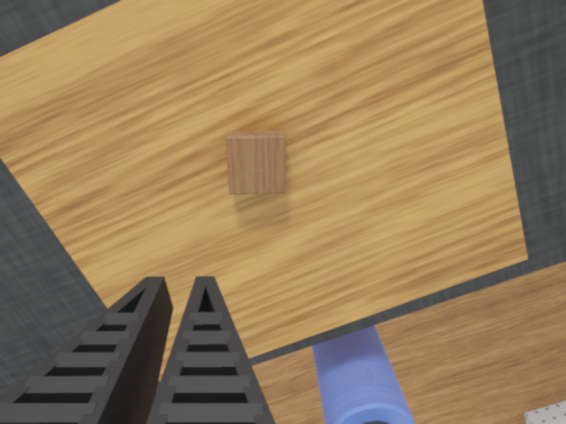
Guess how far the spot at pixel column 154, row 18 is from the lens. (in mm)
Depth: 262mm.
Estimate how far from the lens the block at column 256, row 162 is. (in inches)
It's roughly 11.1in from the lens.
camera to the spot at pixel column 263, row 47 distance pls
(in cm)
Roughly 27.3cm.
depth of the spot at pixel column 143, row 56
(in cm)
Around 27.1cm.
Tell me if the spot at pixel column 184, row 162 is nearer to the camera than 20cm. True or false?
false
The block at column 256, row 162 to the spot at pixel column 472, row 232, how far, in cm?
I get 19.7cm.
